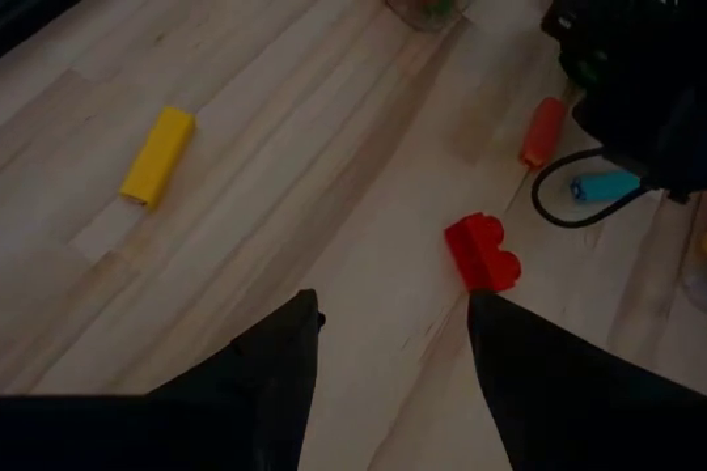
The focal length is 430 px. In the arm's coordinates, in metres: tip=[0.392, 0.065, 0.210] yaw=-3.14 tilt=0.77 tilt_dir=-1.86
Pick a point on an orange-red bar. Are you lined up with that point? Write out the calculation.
Orange-red bar: pixel (541, 131)
Going straight down, the gripper lands at: (295, 371)
Gap right in the picture ≈ 0.216 m
Gap up in the picture ≈ 0.223 m
Picture right, in the arm's axes = (cos(yaw), sin(yaw)) = (cos(-3.14), sin(-3.14)) = (-1.000, -0.002)
Picture up, in the arm's axes = (-sin(yaw), cos(yaw)) = (0.002, -1.000)
Move = gap right × picture right + gap up × picture up = 0.216 × (-1.000, -0.002) + 0.223 × (0.002, -1.000) = (-0.216, -0.223) m
Goal = tip + move = (0.392, 0.065) + (-0.216, -0.223) = (0.176, -0.158) m
Distance to move = √((-0.216)² + (-0.223)²) = 0.310 m
Lined up (within 0.02 m)? 0.310 ≥ 0.02, so no
